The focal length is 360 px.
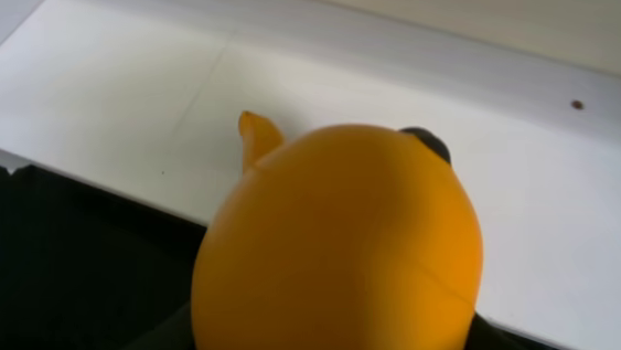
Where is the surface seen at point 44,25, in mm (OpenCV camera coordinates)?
(-199, -111, 262)

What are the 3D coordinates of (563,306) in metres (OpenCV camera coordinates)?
(0.133, 0.069, 0.188)

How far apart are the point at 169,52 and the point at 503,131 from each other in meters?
0.235

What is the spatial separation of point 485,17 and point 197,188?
0.226 metres

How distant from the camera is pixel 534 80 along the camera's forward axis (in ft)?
0.823

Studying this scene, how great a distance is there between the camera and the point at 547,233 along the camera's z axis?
205 mm

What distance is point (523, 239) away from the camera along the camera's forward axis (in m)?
0.203

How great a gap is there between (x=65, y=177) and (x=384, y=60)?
0.769 feet

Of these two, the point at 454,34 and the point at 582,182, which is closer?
the point at 582,182

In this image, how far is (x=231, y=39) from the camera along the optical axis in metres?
0.261

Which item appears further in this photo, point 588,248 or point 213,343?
point 588,248

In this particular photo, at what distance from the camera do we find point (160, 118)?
230 millimetres

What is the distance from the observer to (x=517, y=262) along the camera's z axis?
197 mm

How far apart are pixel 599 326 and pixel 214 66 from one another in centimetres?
27.3

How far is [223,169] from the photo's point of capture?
21.6 centimetres

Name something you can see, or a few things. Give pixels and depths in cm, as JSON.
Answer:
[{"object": "toy", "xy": [335, 252], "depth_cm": 6.1}]

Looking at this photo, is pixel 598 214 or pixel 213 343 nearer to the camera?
pixel 213 343

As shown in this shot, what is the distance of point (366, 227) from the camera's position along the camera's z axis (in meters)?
0.062
